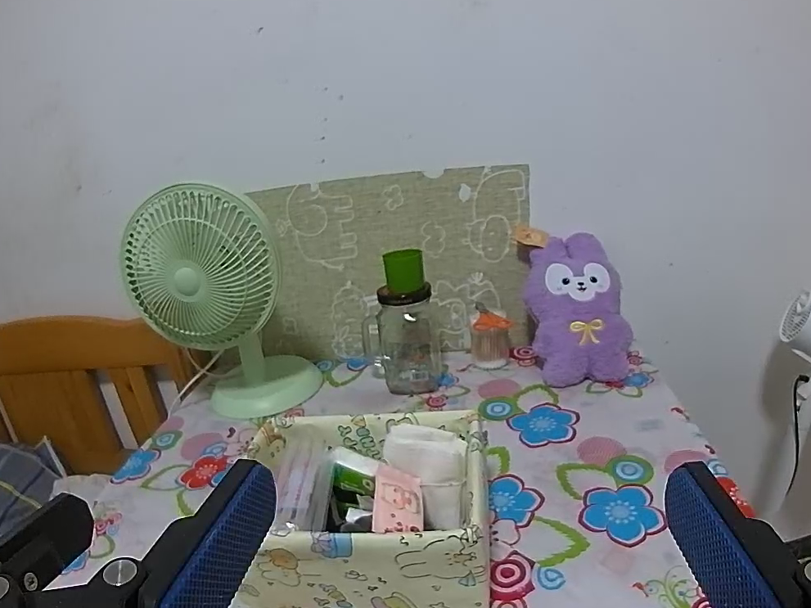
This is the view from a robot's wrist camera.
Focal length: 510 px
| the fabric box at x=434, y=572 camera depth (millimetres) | 301 |
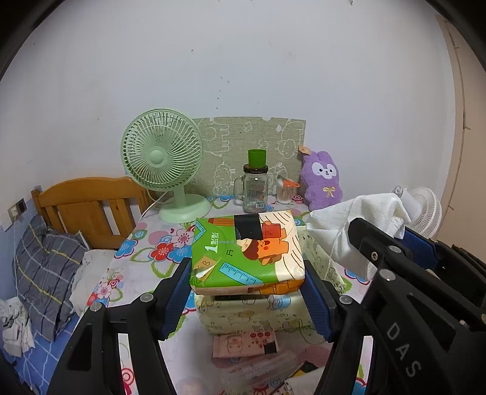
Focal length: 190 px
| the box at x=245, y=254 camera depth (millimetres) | 111 |
